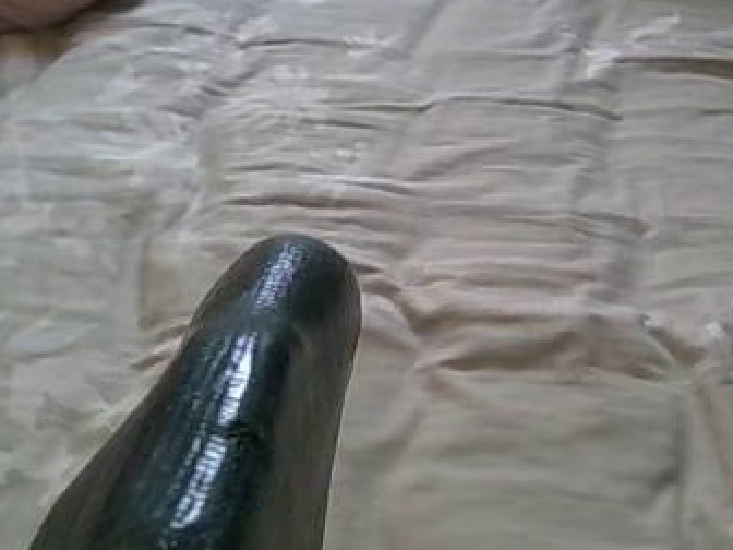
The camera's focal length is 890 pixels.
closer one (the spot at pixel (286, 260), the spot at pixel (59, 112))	the spot at pixel (286, 260)
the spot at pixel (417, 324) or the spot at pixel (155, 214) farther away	the spot at pixel (155, 214)
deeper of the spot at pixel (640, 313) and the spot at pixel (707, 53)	the spot at pixel (707, 53)
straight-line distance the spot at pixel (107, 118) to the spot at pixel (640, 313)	28.8cm
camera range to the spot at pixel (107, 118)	47.2cm
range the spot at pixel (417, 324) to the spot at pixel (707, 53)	30.7cm
